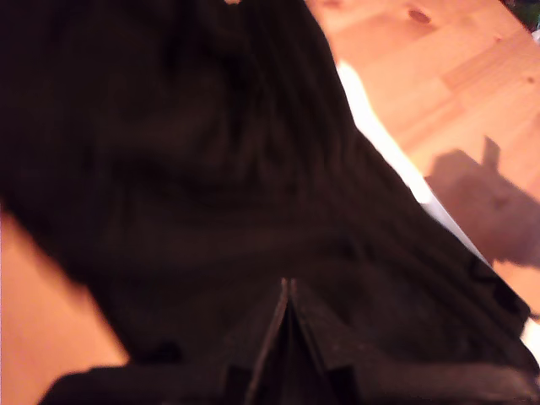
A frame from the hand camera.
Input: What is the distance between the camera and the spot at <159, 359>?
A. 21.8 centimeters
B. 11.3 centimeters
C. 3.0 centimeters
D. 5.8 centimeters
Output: A
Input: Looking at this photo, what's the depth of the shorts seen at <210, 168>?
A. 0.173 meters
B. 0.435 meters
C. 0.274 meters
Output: C
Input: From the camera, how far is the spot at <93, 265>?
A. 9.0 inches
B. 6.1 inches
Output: A
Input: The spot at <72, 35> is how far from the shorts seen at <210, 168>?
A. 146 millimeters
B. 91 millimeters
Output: A
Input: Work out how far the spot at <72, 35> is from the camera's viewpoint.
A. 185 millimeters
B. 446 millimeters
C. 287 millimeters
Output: C
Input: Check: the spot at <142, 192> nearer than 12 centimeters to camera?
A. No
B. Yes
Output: A
